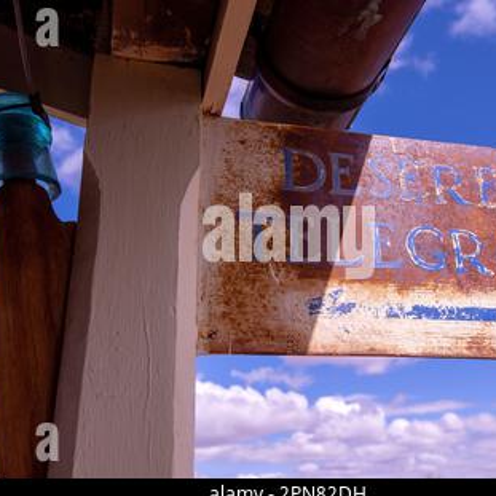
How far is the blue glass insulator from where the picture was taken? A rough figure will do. Roughly 0.83 m
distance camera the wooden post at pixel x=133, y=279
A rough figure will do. Roughly 0.78 m
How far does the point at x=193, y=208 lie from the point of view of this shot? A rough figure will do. Roughly 0.82 m
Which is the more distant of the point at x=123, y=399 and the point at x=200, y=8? The point at x=200, y=8
